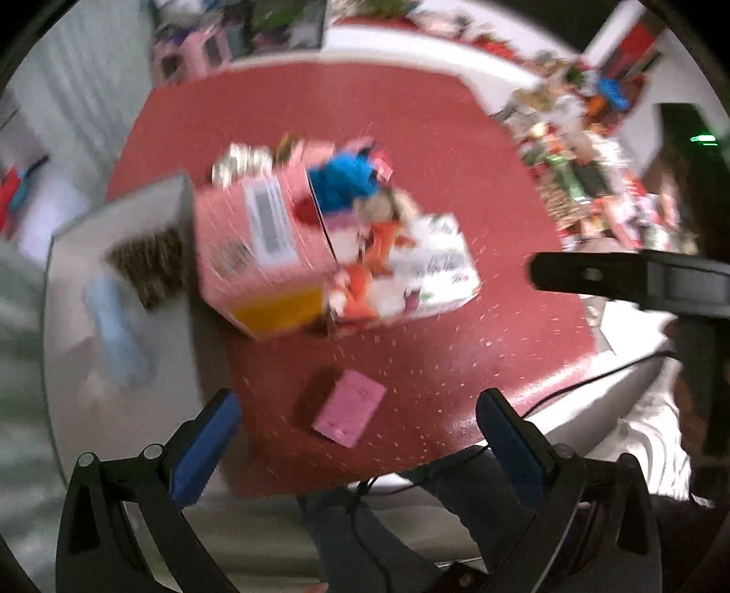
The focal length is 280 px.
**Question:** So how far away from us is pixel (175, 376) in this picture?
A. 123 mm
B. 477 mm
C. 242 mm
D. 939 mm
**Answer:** C

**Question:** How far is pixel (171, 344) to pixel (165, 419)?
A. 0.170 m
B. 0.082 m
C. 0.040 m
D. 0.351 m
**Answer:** B

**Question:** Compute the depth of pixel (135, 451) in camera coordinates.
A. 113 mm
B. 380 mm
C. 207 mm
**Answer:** C

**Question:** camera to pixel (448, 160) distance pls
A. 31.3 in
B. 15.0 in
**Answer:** B

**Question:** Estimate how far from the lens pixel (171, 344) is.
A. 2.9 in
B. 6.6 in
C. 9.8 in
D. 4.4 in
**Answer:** C

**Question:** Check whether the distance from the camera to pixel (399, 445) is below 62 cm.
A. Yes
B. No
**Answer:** A

